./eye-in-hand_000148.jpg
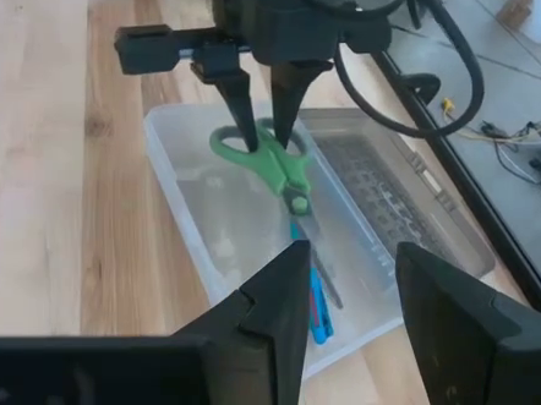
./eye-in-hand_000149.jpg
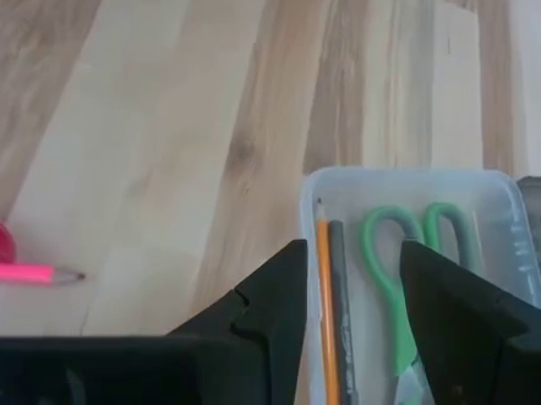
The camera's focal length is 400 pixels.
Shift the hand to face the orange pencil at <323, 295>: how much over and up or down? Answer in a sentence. For a straight-on approach to the orange pencil at <323, 295>, shift the end effector 0.8 cm left and 7.0 cm down.
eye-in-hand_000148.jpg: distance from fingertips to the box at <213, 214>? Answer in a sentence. The distance separating the box at <213, 214> from the fingertips is 20.9 cm.
